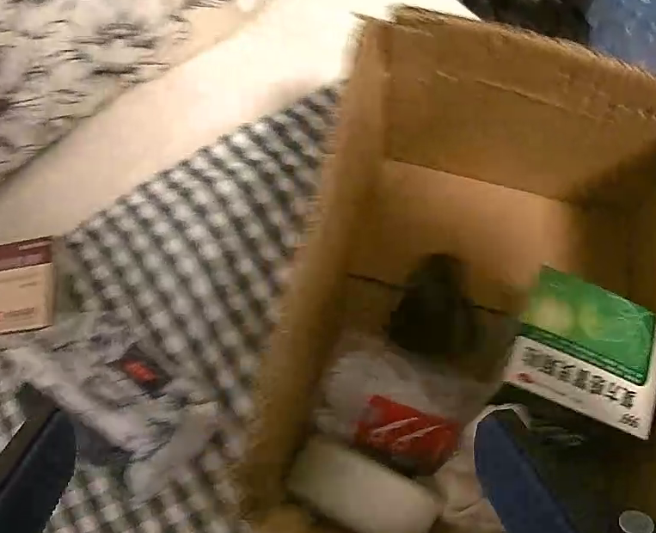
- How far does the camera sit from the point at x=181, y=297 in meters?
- 0.358 meters.
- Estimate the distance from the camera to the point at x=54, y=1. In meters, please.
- 0.350 meters.
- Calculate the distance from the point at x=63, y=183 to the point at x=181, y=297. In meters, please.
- 0.154 meters.
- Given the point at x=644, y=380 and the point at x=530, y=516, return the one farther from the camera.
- The point at x=644, y=380.
